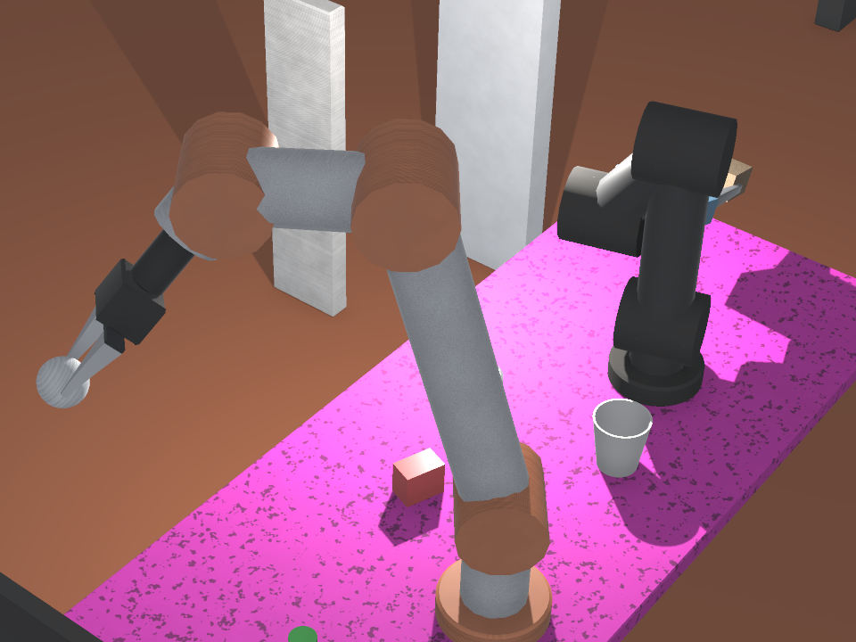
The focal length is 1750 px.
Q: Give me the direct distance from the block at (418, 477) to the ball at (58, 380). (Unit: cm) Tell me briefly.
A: About 56cm apart.
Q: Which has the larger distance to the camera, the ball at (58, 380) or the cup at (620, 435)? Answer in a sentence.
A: It would be the cup.
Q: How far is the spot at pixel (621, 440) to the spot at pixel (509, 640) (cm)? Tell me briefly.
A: approx 34cm
